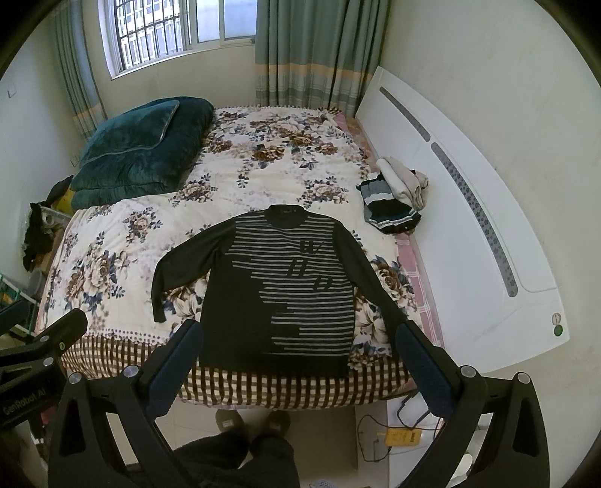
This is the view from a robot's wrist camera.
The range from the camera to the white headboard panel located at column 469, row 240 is 61.0 cm.
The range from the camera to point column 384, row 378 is 59.9 cm.
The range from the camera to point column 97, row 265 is 70.6 cm.
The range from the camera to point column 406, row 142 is 94.1 cm.
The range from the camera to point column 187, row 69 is 120.1 cm.
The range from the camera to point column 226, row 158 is 105.1 cm.
